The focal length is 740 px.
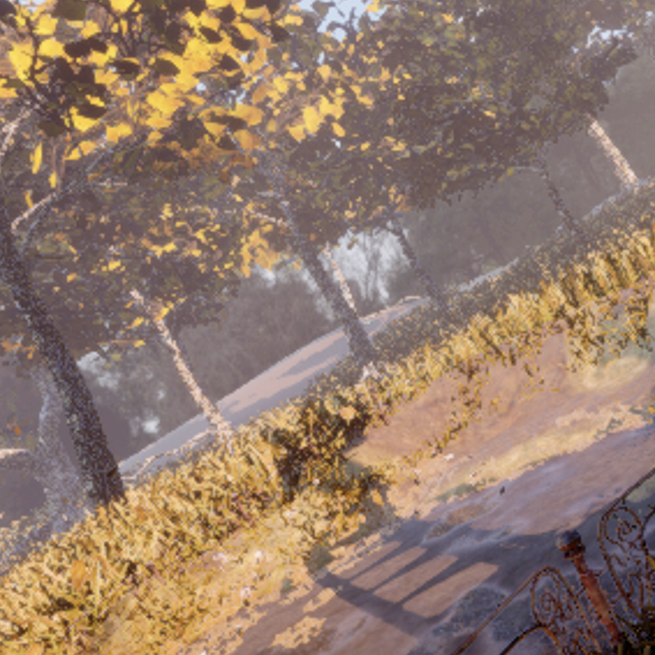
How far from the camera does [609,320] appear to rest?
53.4ft

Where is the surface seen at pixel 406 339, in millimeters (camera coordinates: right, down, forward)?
(6228, 869, 55509)

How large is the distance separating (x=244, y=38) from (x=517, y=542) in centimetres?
2076

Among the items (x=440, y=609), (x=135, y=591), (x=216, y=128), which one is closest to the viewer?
(x=440, y=609)

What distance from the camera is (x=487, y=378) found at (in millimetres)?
18020

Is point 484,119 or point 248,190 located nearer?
point 484,119

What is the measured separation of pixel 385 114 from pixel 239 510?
42.1m

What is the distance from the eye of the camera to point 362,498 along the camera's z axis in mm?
14944

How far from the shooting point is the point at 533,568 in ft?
26.9

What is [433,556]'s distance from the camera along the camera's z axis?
35.0 ft

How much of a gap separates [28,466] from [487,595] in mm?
57135

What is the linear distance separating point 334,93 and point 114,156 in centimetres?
2661

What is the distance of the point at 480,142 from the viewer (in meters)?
38.5

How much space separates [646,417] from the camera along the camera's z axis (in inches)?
467

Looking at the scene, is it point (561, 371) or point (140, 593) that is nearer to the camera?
point (140, 593)

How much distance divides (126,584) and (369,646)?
8114 mm

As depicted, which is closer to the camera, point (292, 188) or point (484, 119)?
point (484, 119)

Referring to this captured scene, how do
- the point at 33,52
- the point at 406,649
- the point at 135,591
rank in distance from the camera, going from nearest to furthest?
the point at 406,649, the point at 135,591, the point at 33,52

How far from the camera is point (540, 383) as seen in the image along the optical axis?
16941 millimetres

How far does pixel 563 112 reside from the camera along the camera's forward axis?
122 feet

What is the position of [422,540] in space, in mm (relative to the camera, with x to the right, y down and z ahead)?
(1598, 3451, 11877)

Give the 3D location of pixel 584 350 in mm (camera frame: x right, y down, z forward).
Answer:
(5841, 519, 16009)

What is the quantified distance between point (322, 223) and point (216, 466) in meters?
35.5
